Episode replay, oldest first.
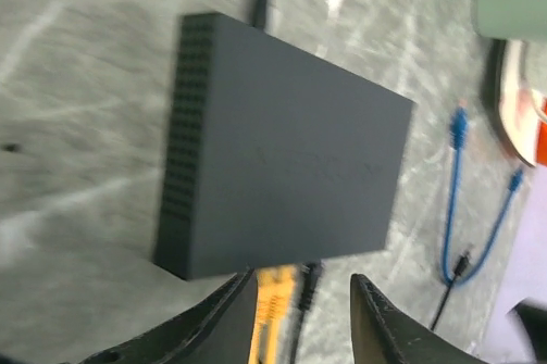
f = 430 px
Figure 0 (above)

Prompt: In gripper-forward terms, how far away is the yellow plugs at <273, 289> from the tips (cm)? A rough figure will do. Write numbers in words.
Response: three centimetres

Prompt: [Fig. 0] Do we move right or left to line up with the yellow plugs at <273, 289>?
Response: left

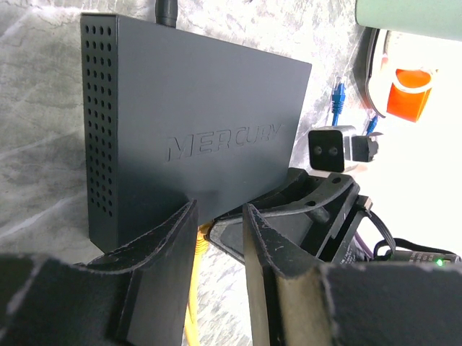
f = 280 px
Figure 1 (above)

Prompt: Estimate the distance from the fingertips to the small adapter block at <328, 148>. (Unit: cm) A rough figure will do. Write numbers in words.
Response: sixteen centimetres

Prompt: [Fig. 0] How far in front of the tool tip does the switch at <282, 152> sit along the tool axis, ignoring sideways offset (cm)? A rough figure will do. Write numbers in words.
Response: six centimetres

